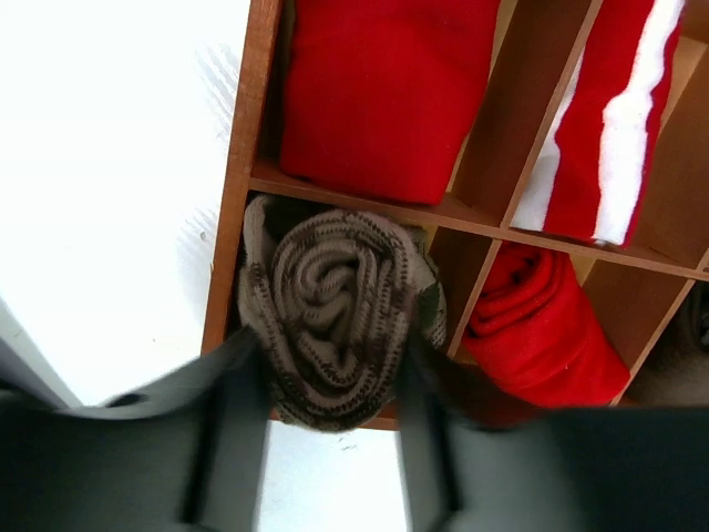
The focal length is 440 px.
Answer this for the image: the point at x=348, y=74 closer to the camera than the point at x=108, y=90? Yes
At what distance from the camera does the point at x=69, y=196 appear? Around 7 inches
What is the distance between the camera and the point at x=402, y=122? Around 5 inches
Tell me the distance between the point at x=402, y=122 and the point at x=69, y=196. Around 5 inches
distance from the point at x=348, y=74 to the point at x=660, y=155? Around 6 inches
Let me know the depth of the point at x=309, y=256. Around 5 inches
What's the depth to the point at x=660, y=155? Around 7 inches
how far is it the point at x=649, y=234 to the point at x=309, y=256 Around 6 inches
